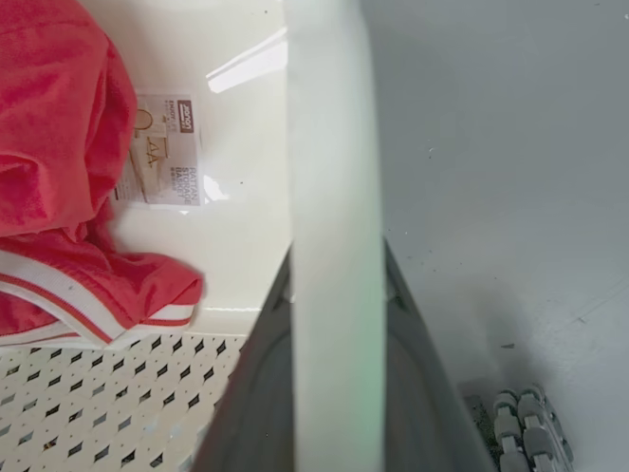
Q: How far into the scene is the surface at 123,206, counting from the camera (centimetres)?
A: 24.5
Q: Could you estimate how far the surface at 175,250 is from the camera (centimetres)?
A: 25.0
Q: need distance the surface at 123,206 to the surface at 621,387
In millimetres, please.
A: 289
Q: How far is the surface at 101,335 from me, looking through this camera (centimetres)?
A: 22.3
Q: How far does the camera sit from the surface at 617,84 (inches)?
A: 8.5
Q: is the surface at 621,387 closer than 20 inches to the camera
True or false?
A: True
